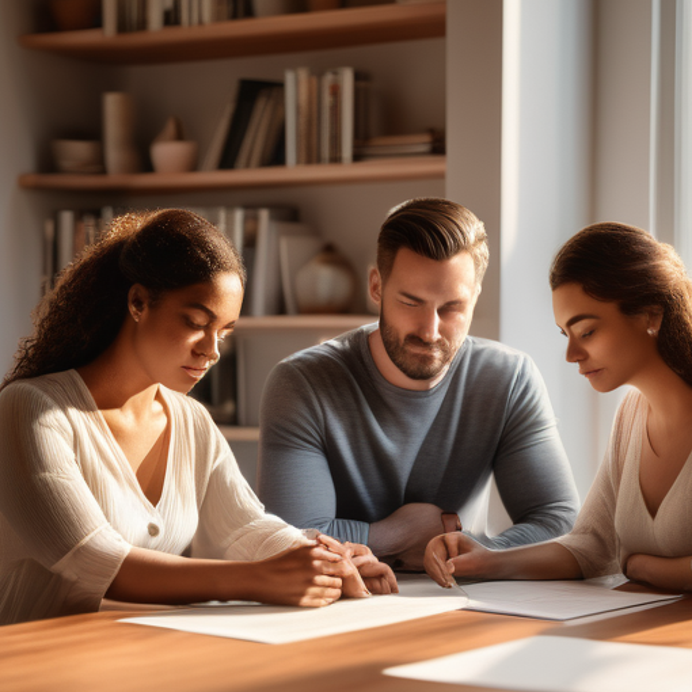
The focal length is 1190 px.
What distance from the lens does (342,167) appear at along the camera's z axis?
3140mm

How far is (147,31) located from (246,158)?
45cm

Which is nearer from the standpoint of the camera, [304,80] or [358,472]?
[358,472]

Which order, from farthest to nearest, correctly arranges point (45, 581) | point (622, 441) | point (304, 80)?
point (304, 80) → point (622, 441) → point (45, 581)

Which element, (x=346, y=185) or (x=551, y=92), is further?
(x=346, y=185)

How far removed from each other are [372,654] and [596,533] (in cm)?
82

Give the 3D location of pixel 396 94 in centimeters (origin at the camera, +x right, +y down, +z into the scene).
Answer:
(14, -69, 334)

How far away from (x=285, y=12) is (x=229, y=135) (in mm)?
367

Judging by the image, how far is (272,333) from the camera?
11.4 ft

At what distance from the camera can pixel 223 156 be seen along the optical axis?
3.44 m

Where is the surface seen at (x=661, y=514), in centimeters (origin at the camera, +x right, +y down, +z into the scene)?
(49, 26, 184)

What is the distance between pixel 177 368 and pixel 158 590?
1.20 feet

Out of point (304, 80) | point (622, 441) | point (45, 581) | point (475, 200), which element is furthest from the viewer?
point (304, 80)

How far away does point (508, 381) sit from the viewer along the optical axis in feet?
7.68

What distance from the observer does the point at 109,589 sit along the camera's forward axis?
5.39 ft

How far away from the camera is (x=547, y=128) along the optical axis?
9.37 ft

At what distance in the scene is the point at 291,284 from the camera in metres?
3.33

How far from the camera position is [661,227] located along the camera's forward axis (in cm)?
295

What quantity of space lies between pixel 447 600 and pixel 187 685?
595 millimetres

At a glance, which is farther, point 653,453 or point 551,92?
point 551,92

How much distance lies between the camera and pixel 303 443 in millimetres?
2219

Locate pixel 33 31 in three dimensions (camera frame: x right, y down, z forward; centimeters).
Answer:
(-92, -93, 364)

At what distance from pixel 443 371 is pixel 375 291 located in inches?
8.2
